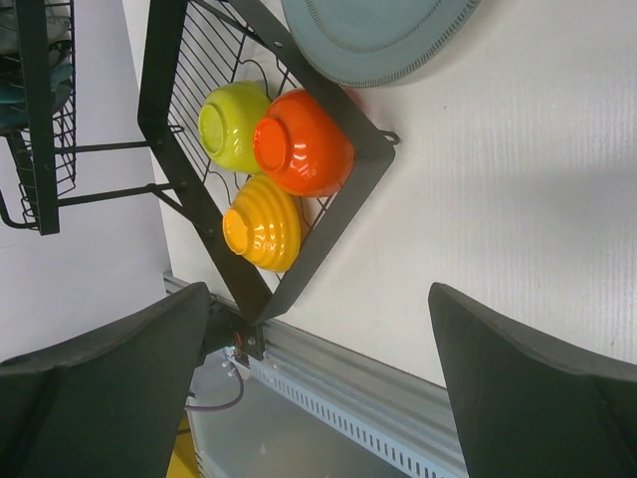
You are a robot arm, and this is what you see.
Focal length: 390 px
which farther the point at column 531, row 248 vs the point at column 400, row 217 ... the point at column 400, row 217
distance camera to the point at column 205, row 419 ... 937mm
nearer to lens (the point at column 554, row 233 / the point at column 282, row 250) ... the point at column 554, row 233
direct distance the point at column 531, row 248–the point at column 205, row 419 ... 889mm
extra camera distance the point at column 389, row 284 compared to the point at column 610, row 212 ... 154mm
direct distance the point at column 610, row 212–the point at column 554, row 233 ... 36mm
